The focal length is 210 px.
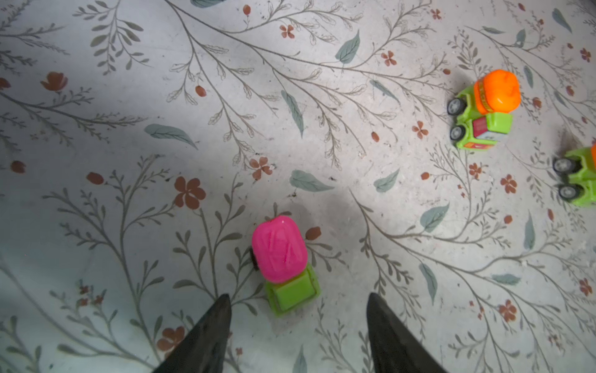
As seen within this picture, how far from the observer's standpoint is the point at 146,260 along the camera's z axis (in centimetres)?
11.9

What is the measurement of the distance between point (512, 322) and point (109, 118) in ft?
1.024

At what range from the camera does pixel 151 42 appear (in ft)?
0.456

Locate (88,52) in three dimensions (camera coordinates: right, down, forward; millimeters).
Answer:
(-131, -78, 130)

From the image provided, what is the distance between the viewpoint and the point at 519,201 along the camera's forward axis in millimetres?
181

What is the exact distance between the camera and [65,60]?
12.7cm

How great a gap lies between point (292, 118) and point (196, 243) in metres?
0.099

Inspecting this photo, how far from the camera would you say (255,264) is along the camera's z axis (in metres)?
0.128

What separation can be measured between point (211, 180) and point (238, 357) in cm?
9.9

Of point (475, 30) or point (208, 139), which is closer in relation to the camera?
point (208, 139)

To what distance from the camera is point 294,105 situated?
6.00 inches

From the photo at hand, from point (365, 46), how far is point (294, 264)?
0.171m

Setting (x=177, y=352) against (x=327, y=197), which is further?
(x=327, y=197)

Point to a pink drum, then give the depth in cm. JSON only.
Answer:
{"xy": [283, 258], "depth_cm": 10.2}

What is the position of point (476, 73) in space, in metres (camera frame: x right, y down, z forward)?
(0.166, -0.099, 0.195)

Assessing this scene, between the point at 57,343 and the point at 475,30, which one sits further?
the point at 475,30

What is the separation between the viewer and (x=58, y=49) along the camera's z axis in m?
0.127

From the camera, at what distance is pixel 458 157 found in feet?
0.574
